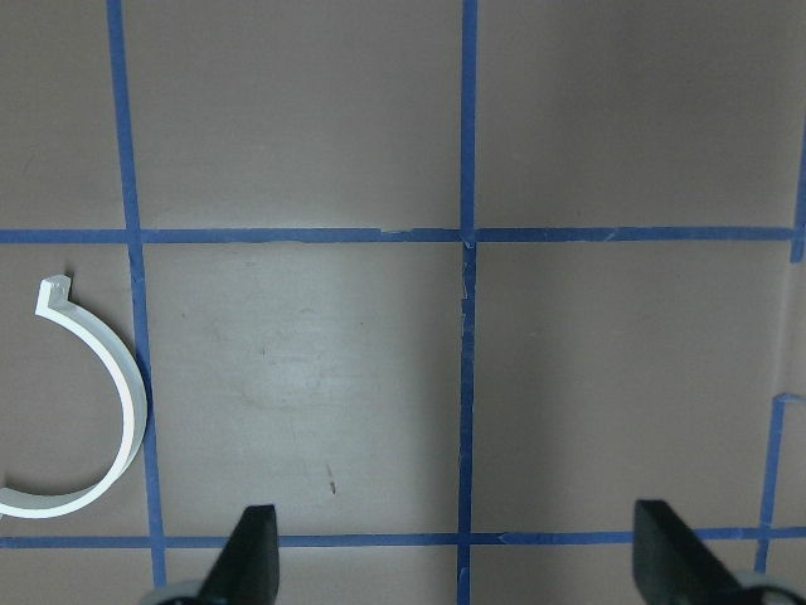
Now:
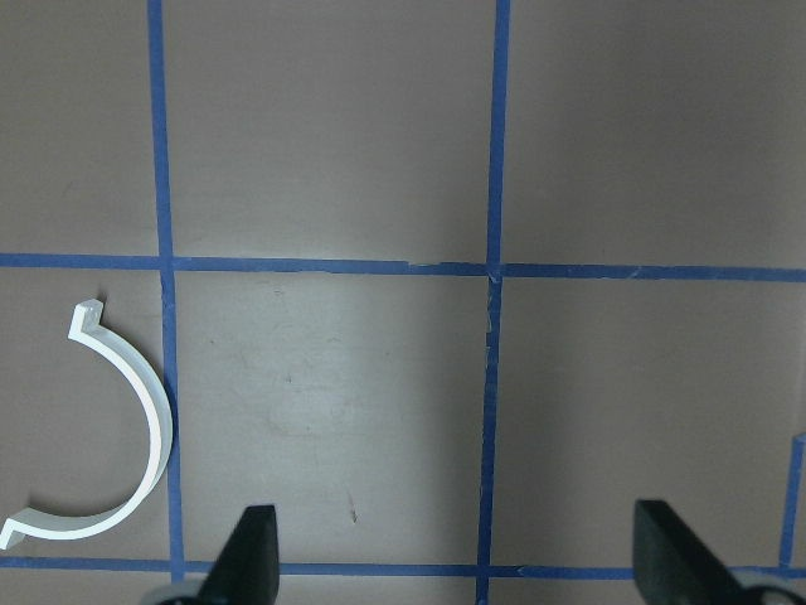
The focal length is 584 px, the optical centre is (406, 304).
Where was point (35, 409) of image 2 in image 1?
[7, 387]
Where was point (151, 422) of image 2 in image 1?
[124, 398]
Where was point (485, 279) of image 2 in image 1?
[459, 245]
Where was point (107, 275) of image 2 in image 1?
[73, 249]
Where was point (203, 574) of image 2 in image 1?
[183, 549]
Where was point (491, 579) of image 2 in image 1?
[472, 546]
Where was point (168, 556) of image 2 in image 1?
[147, 532]
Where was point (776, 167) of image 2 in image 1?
[753, 123]
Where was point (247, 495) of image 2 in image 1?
[225, 470]
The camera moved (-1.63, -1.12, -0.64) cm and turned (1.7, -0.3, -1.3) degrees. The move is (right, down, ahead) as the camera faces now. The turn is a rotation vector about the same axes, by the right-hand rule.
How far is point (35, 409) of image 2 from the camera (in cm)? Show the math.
In image 1: (7, 387)
Lens distortion: small
Corrected for the turn = (7, 387) rotated by (-1.7, 0.3, 1.3) degrees = (8, 395)
Disparity in x = 8 - 35 = -27 px
Pixels from centre = 8 - 406 = -398 px
Depth = (focal length * move right - pixels from centre * move ahead) / disparity = (584 * (-1.63) - (-398) * (-0.64)) / (-27) = (-951.92 - 254.72) / (-27) = -1206.64 / (-27) = 44.7 cm
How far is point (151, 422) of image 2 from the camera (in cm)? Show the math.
In image 1: (124, 398)
Lens distortion: small
Corrected for the turn = (124, 398) rotated by (-1.7, 0.3, 1.3) degrees = (124, 409)
Disparity in x = 124 - 151 = -27 px
Pixels from centre = 124 - 406 = -282 px
Depth = (focal length * move right - pixels from centre * move ahead) / disparity = (584 * (-1.63) - (-282) * (-0.64)) / (-27) = (-951.92 - 180.48) / (-27) = -1132.4 / (-27) = 41.9 cm
